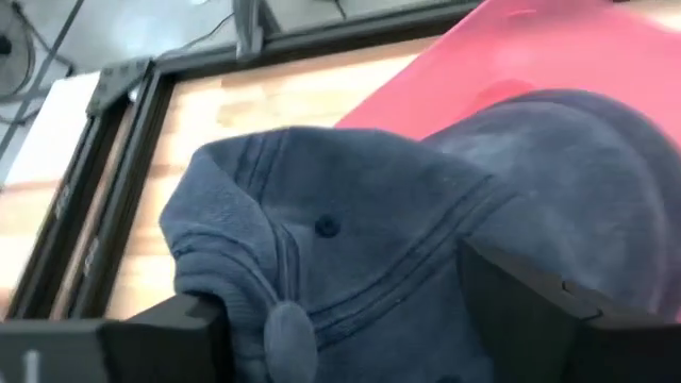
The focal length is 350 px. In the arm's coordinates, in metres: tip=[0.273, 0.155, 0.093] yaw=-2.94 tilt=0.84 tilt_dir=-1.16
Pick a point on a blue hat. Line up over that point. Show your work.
Blue hat: pixel (404, 245)
Going straight down, the gripper lands at: (375, 255)
Offset right in the image ≈ 0.010 m
Offset up in the image ≈ 0.003 m
Image right, in the arm's axes = (cos(yaw), sin(yaw)) = (cos(-2.94), sin(-2.94)) = (-0.980, -0.200)
Image up, in the arm's axes = (-sin(yaw), cos(yaw)) = (0.200, -0.980)
Move = offset right * image right + offset up * image up = 0.010 * (-0.980, -0.200) + 0.003 * (0.200, -0.980) = (-0.009, -0.005) m
Goal = tip + move = (0.273, 0.155) + (-0.009, -0.005) = (0.264, 0.150) m
Length of the move = sqrt((-0.009)^2 + (-0.005)^2) = 0.010 m
Lined up to begin with (within 0.02 m)? 0.010 < 0.02, so yes
